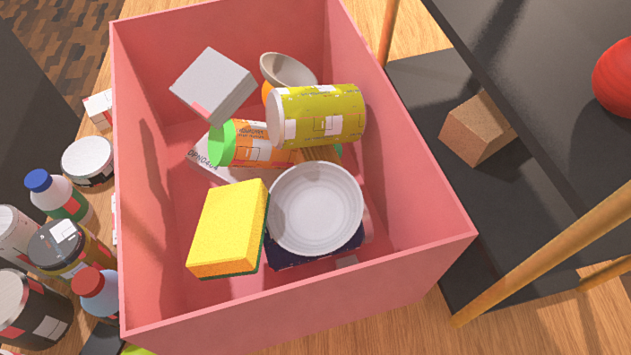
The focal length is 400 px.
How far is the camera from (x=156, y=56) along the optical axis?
0.554m

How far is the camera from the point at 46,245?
0.437 m

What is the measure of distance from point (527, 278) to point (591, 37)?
0.702 ft

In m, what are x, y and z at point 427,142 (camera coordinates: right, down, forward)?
(0.129, -0.042, 0.474)

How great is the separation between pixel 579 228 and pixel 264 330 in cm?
29.5

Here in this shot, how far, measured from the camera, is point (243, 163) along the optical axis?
0.509m

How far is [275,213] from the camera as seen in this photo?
47.4 cm

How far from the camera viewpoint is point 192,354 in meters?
0.412

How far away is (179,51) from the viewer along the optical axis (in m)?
0.561

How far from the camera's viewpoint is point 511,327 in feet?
1.705

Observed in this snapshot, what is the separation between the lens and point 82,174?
0.588 meters

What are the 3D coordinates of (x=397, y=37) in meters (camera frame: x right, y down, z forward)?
(0.163, -0.284, 0.804)

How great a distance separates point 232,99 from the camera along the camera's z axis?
471 mm

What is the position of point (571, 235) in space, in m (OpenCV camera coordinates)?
(0.170, 0.038, 0.280)
